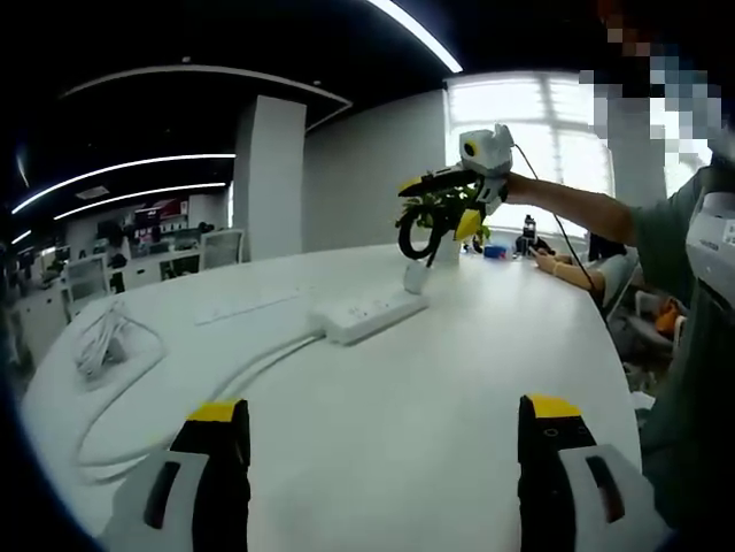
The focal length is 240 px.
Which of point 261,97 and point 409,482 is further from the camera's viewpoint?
point 261,97

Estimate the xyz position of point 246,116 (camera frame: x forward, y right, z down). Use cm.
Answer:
(218.8, -167.9, -220.8)

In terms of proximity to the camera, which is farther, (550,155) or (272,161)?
(272,161)

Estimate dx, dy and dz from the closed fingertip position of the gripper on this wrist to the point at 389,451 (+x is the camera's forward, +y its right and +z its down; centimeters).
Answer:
(1.7, 1.1, 6.1)

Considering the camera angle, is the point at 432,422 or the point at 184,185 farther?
the point at 184,185

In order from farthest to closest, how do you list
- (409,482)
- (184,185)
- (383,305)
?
(184,185) > (383,305) > (409,482)

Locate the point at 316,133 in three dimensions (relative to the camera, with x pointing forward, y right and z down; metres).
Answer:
(3.241, -0.981, -2.490)

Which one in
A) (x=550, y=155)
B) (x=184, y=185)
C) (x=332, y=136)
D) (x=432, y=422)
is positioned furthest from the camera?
(x=184, y=185)

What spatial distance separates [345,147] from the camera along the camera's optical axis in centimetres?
294.3

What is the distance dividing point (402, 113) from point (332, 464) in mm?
3101

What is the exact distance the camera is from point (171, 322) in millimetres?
322

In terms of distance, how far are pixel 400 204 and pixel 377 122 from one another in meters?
1.165

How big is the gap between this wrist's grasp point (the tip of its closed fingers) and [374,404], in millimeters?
81

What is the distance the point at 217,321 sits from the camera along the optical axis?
0.344 meters

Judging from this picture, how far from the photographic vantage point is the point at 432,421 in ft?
0.552

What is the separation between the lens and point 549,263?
2.459 ft

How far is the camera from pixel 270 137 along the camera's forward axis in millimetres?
2333

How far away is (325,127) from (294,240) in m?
1.869

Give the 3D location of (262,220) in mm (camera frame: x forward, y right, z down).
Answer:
(2661, -1409, -848)

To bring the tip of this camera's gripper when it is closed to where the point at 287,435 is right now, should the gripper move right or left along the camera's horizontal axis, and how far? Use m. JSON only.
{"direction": "left", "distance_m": 0.065}

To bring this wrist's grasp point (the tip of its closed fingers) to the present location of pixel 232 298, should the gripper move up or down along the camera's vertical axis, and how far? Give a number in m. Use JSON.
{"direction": "up", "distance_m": 0.031}

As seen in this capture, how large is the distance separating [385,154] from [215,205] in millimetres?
4629

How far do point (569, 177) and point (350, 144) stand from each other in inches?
105.03

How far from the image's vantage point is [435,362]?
0.251 meters

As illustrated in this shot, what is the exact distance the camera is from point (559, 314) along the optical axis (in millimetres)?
367

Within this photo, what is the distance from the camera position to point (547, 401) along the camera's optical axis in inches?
3.18

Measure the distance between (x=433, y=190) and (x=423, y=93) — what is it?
2.702 meters
